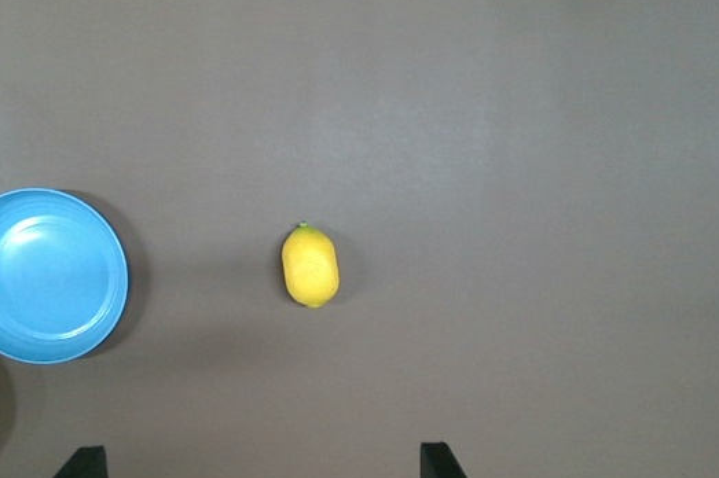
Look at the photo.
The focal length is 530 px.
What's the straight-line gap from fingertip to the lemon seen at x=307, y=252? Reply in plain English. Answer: Straight-line range from the fingertips to the lemon seen at x=307, y=252: 15.7 inches.
